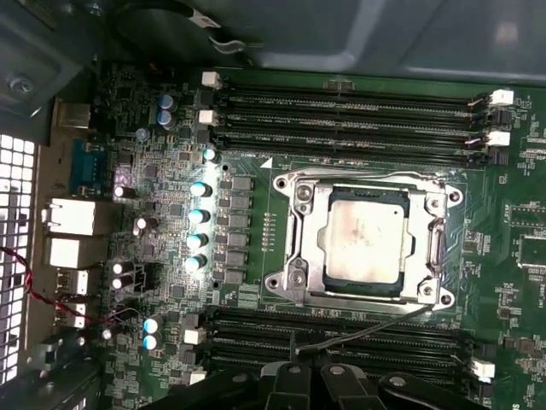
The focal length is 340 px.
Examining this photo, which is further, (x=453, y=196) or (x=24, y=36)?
(x=453, y=196)

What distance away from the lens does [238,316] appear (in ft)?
0.61

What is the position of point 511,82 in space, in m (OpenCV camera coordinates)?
(0.129, -0.069, 0.179)

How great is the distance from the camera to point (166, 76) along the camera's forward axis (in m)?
0.19

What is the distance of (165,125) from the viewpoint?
18.6 centimetres

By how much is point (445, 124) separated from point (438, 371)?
0.433 feet

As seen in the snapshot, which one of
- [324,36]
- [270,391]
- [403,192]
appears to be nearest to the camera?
[270,391]

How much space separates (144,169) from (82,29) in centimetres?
7.4

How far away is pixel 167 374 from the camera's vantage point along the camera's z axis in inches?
7.58

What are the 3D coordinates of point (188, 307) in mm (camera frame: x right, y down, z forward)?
(-47, 54, 192)

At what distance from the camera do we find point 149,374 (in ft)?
0.63

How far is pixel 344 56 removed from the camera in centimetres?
17.6

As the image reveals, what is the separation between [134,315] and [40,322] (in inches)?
1.77

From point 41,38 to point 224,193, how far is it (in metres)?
0.10

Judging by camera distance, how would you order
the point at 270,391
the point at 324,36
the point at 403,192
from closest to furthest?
1. the point at 270,391
2. the point at 324,36
3. the point at 403,192

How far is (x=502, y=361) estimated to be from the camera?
0.594 ft

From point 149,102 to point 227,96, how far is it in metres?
0.05

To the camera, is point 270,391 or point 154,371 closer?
point 270,391

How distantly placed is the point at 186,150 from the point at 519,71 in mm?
180

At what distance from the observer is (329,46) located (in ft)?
0.55

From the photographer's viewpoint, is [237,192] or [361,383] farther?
[237,192]

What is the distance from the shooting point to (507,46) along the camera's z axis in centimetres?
14.8

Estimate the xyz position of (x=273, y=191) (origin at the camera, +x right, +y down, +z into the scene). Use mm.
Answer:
(1, -11, 189)
